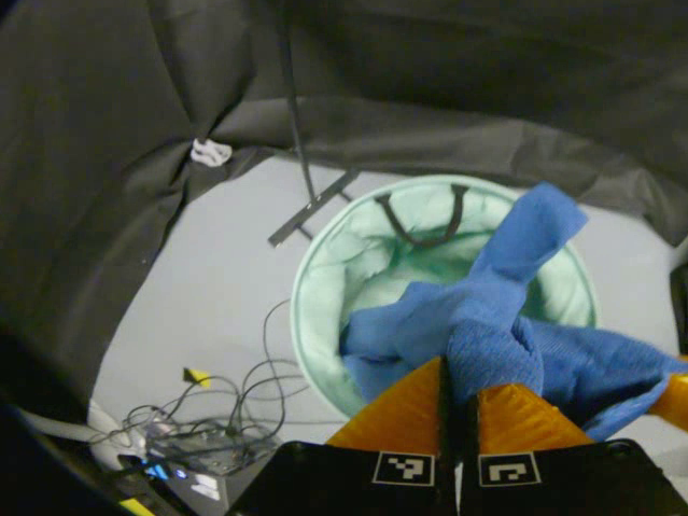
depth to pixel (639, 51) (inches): 14.6
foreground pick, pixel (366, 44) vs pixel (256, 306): pixel (366, 44)
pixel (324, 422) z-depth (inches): 25.0
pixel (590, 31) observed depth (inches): 15.2
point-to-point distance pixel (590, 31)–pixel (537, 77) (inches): 6.5
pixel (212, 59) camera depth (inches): 27.0
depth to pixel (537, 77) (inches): 20.9
